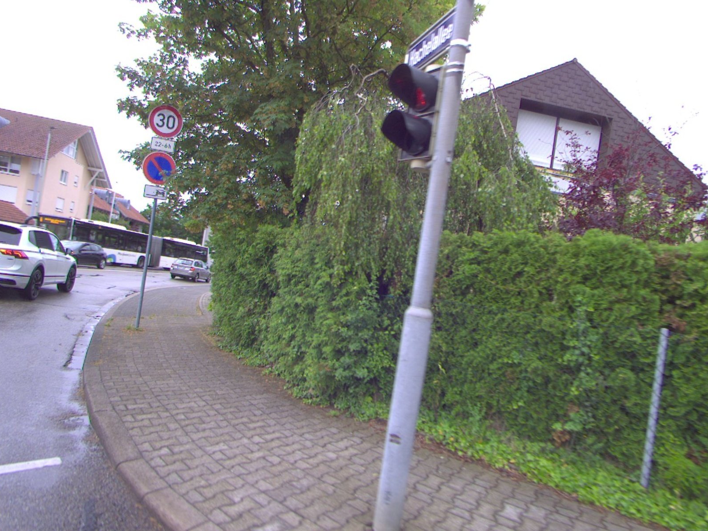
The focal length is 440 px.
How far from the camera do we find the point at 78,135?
47.4m

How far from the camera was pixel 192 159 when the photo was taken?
8689 millimetres

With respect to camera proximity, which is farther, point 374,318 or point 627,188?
point 627,188

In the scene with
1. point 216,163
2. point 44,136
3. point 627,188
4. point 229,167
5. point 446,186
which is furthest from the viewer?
point 44,136

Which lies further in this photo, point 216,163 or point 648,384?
point 216,163

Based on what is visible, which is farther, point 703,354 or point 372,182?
point 372,182

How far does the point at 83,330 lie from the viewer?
318 inches

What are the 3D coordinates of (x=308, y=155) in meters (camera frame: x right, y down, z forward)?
(-0.50, -1.17, 4.85)

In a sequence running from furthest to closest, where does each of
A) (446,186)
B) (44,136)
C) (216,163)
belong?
(44,136), (216,163), (446,186)

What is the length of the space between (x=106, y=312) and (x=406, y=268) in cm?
884

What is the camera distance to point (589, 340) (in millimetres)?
3524

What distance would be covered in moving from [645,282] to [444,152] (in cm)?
225

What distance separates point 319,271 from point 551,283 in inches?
98.5

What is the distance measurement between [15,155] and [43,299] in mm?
39292

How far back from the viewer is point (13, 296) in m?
10.9

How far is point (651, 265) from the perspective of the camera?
3454mm

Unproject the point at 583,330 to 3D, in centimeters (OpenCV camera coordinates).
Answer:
(192, 52, 355)

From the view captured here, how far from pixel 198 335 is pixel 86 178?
54147 millimetres

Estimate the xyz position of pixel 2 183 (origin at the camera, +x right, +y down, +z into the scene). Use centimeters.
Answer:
(-3196, -715, 4145)

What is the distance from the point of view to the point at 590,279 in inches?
146

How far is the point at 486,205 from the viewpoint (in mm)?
5344

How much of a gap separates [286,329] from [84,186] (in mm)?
57111

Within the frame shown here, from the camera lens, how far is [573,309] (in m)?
3.75
